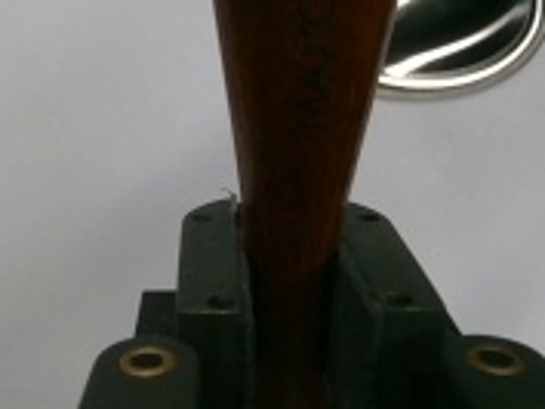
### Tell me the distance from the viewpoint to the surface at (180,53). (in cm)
Roughly 27.9 centimetres from the viewpoint.

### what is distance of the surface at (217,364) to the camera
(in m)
0.076 metres or so.

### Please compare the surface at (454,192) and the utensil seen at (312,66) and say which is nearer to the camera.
Pretty sure it's the utensil seen at (312,66).

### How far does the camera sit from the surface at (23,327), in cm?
It's 21.3 centimetres away.

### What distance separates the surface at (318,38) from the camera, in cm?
6.7 centimetres from the camera.

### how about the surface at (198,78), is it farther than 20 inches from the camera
no

